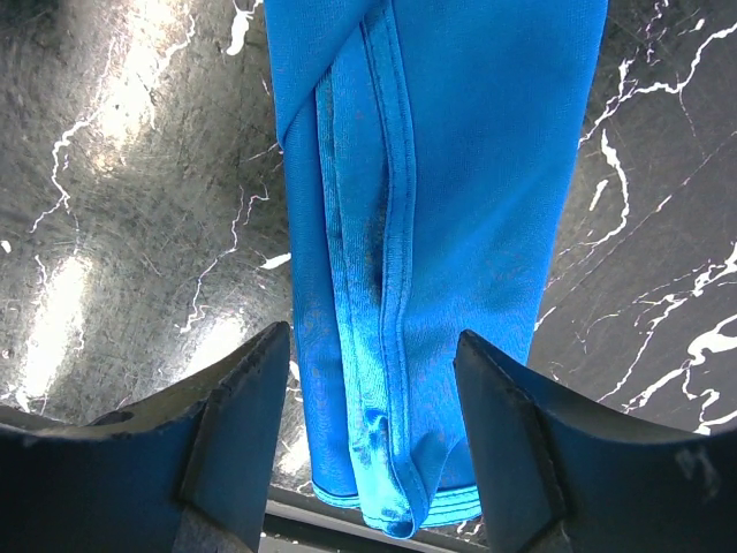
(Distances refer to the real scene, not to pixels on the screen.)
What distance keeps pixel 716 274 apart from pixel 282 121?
170 mm

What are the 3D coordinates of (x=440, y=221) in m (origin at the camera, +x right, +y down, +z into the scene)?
(0.019, -0.017, 0.130)

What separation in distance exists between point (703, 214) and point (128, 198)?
19.4cm

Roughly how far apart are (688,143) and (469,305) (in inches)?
3.41

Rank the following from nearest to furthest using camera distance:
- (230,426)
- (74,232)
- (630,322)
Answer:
(230,426) → (74,232) → (630,322)

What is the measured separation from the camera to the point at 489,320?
15.6cm

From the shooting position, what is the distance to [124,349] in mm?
175

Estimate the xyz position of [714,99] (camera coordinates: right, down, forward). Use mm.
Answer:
(104, -55, 135)

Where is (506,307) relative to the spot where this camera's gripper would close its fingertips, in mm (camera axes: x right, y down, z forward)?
(47, -11, 4)

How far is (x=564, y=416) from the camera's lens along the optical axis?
0.257 feet

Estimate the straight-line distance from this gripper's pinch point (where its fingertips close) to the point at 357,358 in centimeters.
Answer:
1.1

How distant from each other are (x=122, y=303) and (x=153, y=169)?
2.18 inches

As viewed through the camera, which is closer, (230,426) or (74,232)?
(230,426)

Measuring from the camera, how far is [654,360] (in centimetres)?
19.6

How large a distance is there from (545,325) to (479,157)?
0.291 feet

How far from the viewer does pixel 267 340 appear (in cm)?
13.3

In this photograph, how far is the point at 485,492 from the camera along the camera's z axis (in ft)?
0.362

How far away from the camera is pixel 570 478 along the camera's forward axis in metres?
0.063

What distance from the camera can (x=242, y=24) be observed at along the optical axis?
0.118 metres

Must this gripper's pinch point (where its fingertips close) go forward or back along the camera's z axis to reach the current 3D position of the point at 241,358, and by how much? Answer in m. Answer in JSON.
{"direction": "back", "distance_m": 0.035}

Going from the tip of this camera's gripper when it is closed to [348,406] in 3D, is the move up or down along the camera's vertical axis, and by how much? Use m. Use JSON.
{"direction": "down", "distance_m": 0.029}

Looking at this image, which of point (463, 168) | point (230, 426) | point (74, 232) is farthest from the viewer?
point (74, 232)

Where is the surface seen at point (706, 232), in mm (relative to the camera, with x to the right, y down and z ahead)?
(120, -18, 161)

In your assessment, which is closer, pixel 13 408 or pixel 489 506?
pixel 489 506

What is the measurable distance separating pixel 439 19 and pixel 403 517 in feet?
0.579

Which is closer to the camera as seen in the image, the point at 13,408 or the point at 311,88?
the point at 311,88

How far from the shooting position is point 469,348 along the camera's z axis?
0.421ft
